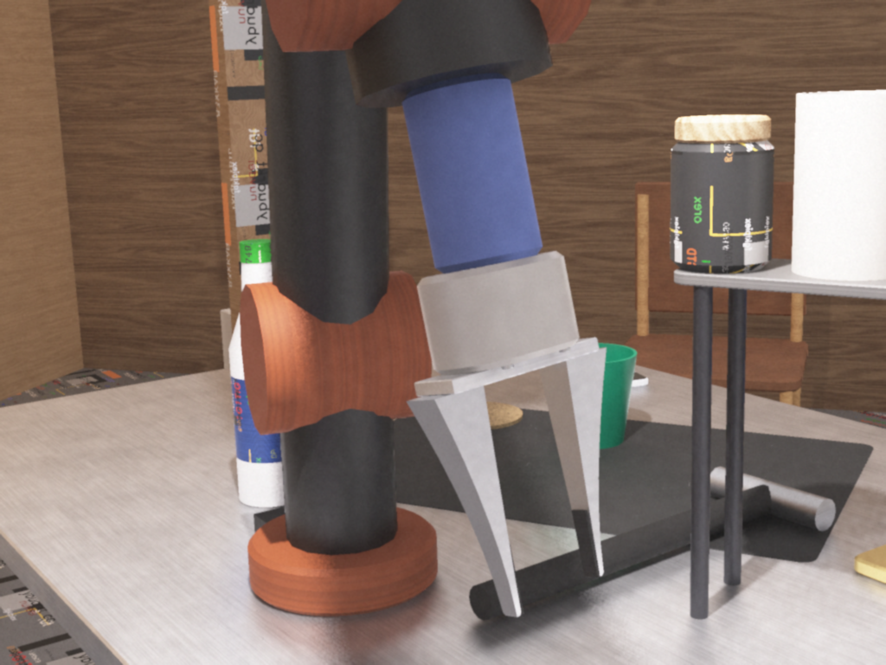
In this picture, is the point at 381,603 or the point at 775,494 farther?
the point at 775,494

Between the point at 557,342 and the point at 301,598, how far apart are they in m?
0.425

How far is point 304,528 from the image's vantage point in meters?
0.878

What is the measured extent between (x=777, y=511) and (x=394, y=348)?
36.9 centimetres

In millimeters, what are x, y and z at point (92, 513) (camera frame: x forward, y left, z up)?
(1076, 309, -160)

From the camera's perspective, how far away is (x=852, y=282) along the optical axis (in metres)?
0.736

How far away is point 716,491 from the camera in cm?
104.8

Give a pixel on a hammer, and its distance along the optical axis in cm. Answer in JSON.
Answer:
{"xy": [658, 540], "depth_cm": 92.4}

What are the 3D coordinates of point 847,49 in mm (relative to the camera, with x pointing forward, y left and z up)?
(3809, -1261, 881)

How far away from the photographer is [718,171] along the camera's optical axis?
30.05 inches

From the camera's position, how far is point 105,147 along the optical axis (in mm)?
4742

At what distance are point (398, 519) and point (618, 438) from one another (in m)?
0.345

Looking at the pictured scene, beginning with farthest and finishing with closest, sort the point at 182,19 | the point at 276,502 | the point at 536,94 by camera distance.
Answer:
the point at 182,19
the point at 536,94
the point at 276,502

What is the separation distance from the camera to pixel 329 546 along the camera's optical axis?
0.874 m

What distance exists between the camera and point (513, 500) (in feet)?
3.512

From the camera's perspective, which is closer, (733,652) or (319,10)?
(319,10)

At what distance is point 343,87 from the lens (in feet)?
2.581

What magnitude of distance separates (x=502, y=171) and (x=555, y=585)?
449 mm
